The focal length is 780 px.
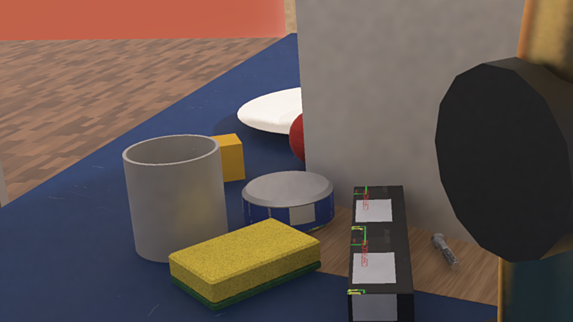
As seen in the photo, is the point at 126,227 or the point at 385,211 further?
the point at 126,227

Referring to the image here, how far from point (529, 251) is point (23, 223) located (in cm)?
55.6

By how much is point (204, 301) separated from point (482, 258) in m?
0.226

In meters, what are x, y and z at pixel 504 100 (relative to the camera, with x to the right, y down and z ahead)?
(0.099, -0.027, 0.355)

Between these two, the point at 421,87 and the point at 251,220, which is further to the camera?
the point at 251,220

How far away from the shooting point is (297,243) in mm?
625

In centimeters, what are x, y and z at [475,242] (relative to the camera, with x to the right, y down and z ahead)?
(15.9, 6.9, 65.8)

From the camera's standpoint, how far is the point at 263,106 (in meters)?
1.081

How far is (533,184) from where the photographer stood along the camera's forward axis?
13.74 inches

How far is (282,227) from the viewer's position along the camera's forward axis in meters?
0.658

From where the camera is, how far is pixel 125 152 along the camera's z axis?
67.6cm

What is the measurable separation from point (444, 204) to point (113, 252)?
293 millimetres

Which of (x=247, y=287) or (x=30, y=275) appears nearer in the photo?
(x=247, y=287)

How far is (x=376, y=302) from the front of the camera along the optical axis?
0.513 m

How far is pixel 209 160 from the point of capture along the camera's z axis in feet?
2.149

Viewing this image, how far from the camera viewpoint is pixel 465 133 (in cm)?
38.6

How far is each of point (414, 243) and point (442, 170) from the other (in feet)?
0.880
